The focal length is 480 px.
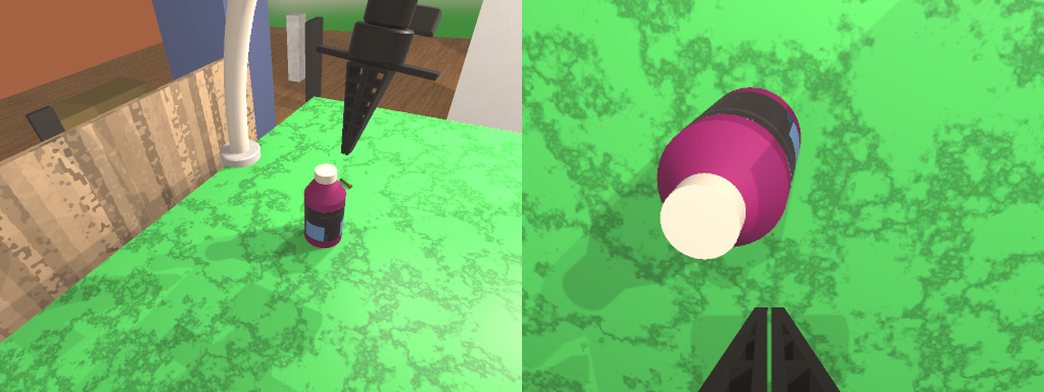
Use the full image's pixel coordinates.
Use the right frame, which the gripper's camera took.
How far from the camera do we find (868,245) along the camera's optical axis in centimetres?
31.0

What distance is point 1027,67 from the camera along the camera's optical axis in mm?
264

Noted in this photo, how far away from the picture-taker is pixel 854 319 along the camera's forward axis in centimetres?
33.1

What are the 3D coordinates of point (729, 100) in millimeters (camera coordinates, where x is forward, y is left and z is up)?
(245, 27, 48)

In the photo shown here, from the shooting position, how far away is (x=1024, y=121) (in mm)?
273

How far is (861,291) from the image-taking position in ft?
1.06

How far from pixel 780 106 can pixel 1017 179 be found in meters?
0.14

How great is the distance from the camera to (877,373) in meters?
0.35

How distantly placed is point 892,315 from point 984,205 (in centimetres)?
9.5

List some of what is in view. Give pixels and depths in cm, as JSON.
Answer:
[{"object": "bottle", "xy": [729, 173], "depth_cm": 18.5}]

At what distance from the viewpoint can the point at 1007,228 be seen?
296mm

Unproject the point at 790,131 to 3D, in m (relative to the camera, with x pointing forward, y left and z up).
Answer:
(0.250, -0.004, 0.033)

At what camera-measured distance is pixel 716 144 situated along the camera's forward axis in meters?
0.19
